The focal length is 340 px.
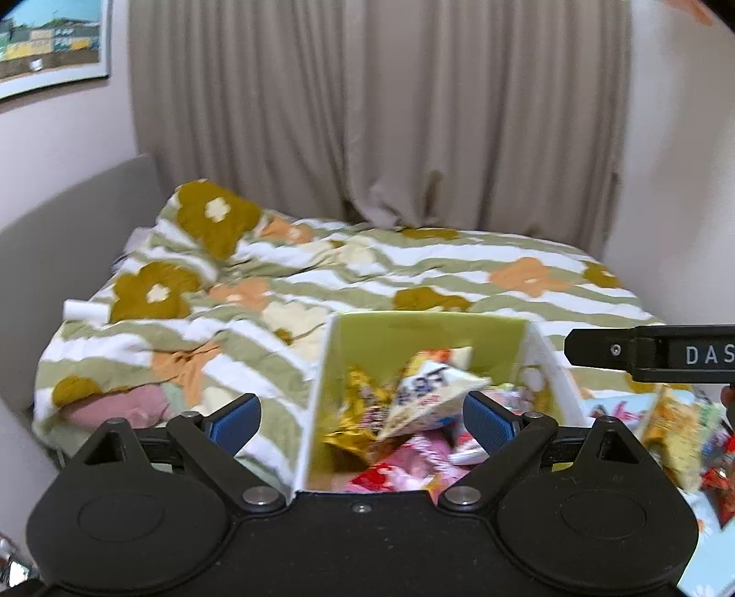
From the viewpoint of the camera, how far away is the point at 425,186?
1.23 metres

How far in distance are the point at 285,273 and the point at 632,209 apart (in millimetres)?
1430

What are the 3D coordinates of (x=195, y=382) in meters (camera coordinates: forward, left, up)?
(0.645, 0.349, -0.131)

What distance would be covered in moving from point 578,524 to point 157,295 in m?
0.98

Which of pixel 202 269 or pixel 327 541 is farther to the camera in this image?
pixel 202 269

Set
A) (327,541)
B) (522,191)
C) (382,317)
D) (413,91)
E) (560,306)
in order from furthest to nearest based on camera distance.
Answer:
(522,191) → (413,91) → (560,306) → (382,317) → (327,541)

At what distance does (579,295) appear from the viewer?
959 millimetres

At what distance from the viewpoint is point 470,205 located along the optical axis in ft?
4.37

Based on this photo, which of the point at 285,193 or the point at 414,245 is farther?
the point at 285,193

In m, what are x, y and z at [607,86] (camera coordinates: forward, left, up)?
(0.917, -1.042, 0.994)

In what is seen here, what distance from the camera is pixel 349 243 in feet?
3.64

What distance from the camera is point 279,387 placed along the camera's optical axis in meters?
0.64

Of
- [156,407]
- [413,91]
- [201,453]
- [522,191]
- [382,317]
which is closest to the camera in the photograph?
[201,453]

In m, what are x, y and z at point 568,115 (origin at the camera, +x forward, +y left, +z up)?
(1.038, -0.846, 0.840)

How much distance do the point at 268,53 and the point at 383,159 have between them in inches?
24.91

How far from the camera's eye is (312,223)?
1318 mm

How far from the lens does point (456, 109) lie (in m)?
1.08

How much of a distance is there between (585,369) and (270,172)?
1343 millimetres

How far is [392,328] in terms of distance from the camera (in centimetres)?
38.8

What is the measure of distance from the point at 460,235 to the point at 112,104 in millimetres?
1539

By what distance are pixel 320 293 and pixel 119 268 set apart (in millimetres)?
715

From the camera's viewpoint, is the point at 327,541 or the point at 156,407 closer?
the point at 327,541

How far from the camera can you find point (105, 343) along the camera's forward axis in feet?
1.91
